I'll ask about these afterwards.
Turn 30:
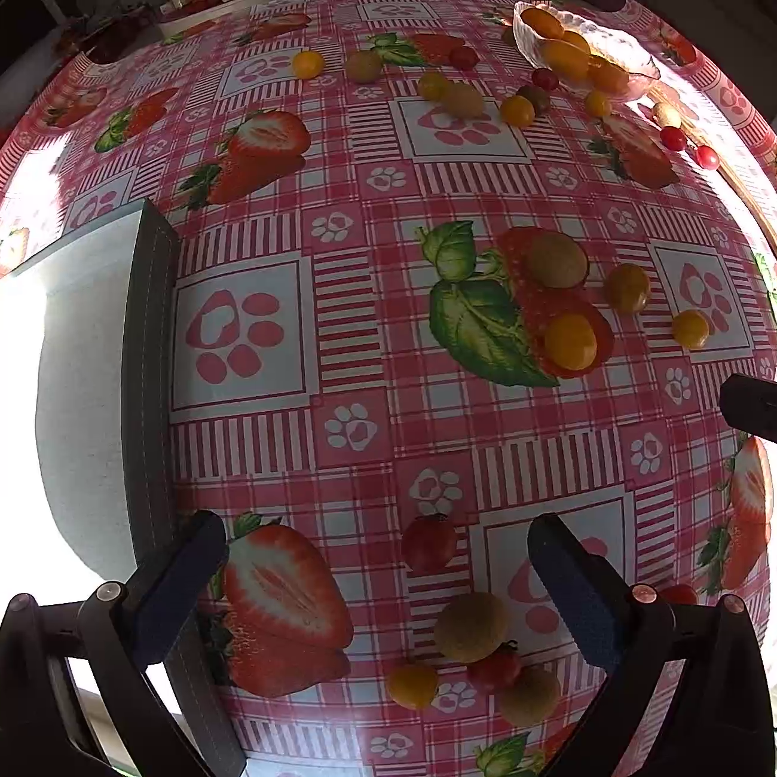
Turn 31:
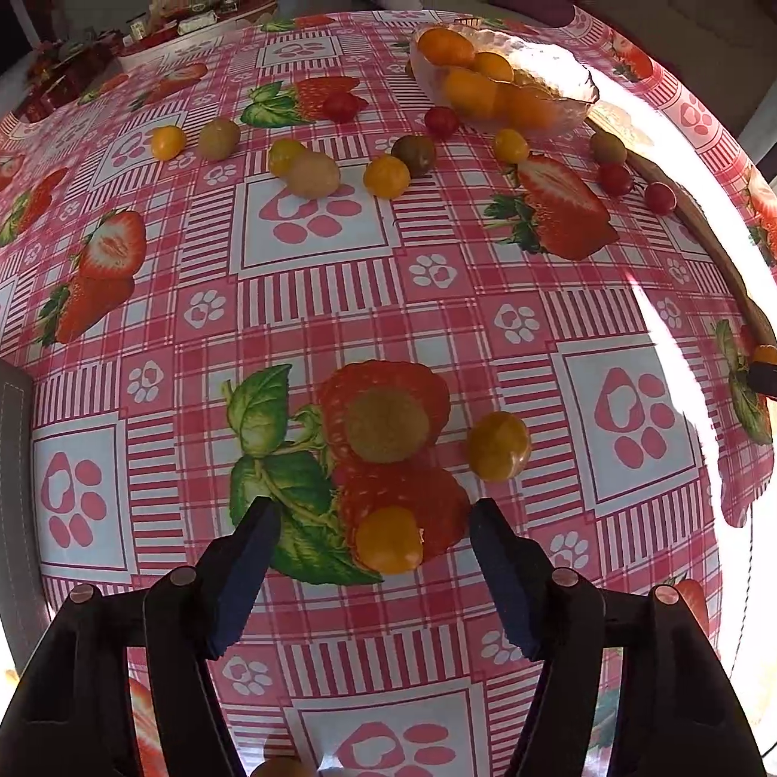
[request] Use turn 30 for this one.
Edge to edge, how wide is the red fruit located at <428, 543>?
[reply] 0.021 meters
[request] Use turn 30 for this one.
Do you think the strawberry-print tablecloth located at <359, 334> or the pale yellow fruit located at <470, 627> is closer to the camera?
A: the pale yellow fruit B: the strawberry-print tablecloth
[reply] A
